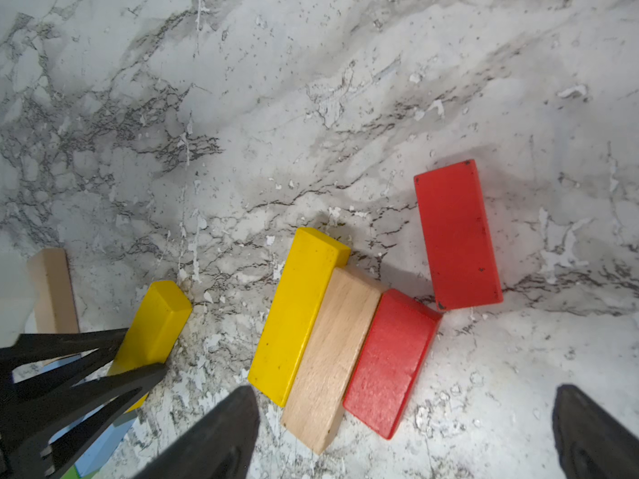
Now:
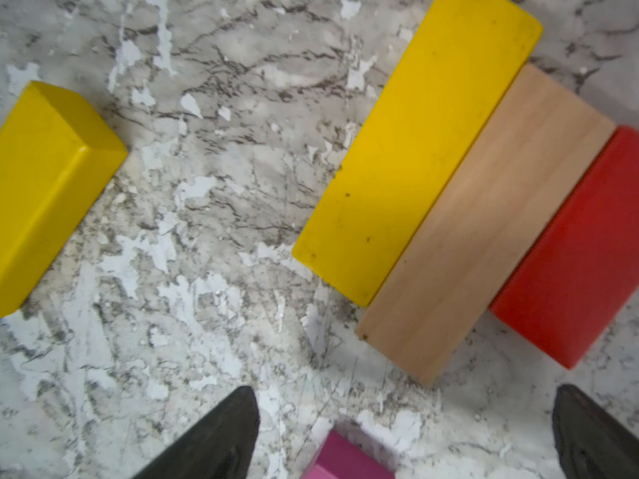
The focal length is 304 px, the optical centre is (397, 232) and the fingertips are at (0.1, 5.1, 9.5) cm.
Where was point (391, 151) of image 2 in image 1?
[283, 319]
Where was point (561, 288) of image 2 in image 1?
[373, 388]
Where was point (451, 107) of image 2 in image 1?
[305, 294]
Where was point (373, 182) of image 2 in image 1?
[277, 336]
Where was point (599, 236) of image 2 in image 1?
[385, 355]
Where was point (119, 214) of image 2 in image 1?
[180, 359]
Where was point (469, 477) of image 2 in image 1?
out of view
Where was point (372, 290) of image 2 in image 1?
[284, 396]
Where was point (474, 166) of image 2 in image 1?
[320, 322]
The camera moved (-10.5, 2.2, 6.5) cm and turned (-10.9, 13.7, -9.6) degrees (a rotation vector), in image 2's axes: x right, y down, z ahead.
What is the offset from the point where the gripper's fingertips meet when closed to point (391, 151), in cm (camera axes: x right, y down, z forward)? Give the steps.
In image 1: (283, 319)
Lens distortion: small
With the camera's turn undone = (283, 319) rotated by (10.9, -13.7, 9.6) degrees = (186, 238)
Disparity in x = 186 − 391 = -205 px
Pixels from centre = 186 − 397 = -211 px
Depth = (focal length × move right − pixels from centre × move ahead) / disparity = (304 × (-10.5) − (-211) × 6.5) / (-205) = (-3192 − (-1371.5)) / (-205) = -1820.5 / (-205) = 8.9 cm
Right of the camera ≈ -0.2 cm
Down from the camera ≈ -2.2 cm
From the fingertips = (right, down, depth) − fingertips = (-0.2, -2.2, 8.9) − (0.1, 5.1, 9.5) = (-0.3, -7.3, -0.6) cm
Between the fingers? no
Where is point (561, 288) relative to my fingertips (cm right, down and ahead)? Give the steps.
In image 1: (373, 388)
Lens distortion: small
With the camera's turn undone = (373, 388) rotated by (10.9, -13.7, 9.6) degrees = (281, 315)
Disparity in x = 281 − 561 = -280 px
Pixels from centre = 281 − 397 = -116 px
Depth = (focal length × move right − pixels from centre × move ahead) / disparity = (304 × (-10.5) − (-116) × 6.5) / (-280) = (-3192 − (-754)) / (-280) = -2438 / (-280) = 8.7 cm
Right of the camera = (x − centre x) × depth / focal length = (561 − 397) × 8.7 / 304 = 4.7 cm
Down from the camera = (y − centre y) × depth / focal length = (288 − 232) × 8.7 / 304 = 1.6 cm
From the fingertips = (right, down, depth) − fingertips = (4.7, 1.6, 8.7) − (0.1, 5.1, 9.5) = (4.6, -3.5, -0.8) cm
Between the fingers? no
